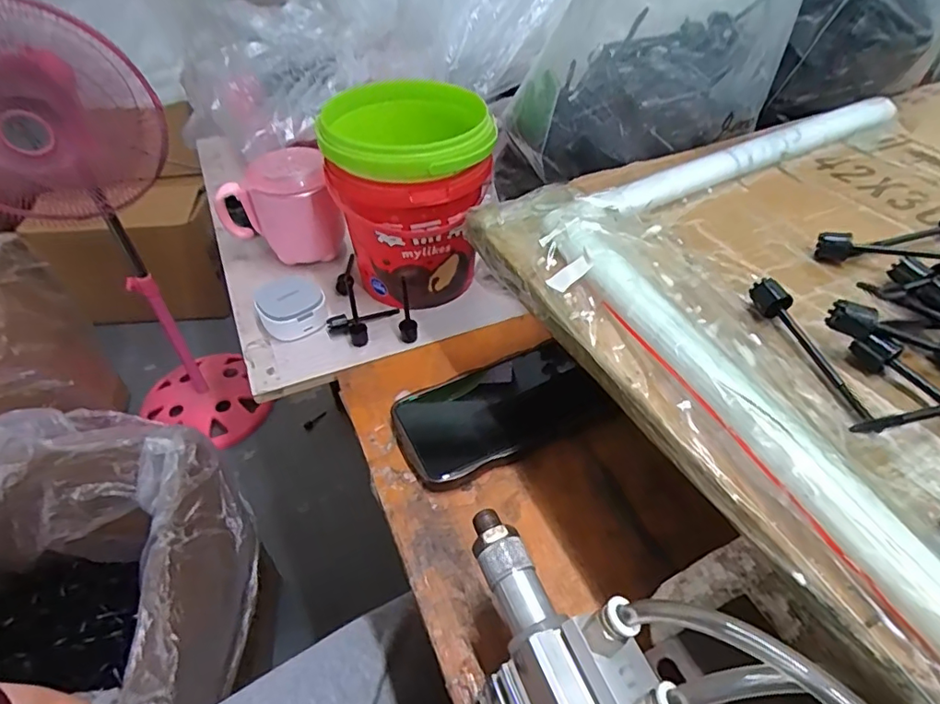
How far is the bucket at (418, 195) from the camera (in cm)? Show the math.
Opposite edges: (415, 80), (415, 310)
Physical span ≈ 19.9 cm
Span in the image = 310 - 80 = 230 px
Focal length ≈ 560 px
Depth = focal length * physical span / span in the image = 560 * 19.9 / 230 = 48.5 cm
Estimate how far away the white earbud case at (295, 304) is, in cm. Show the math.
Opposite edges: (253, 306), (326, 306)
Physical span ≈ 6.3 cm
Span in the image = 326 - 253 = 73 px
Depth = focal length * physical span / span in the image = 560 * 6.3 / 73 = 48.3 cm
